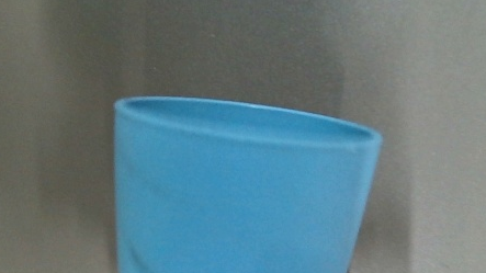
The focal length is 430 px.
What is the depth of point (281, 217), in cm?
13.3
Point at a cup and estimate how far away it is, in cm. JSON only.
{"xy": [241, 271], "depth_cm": 13.5}
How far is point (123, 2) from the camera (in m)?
0.168
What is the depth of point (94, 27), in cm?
17.0
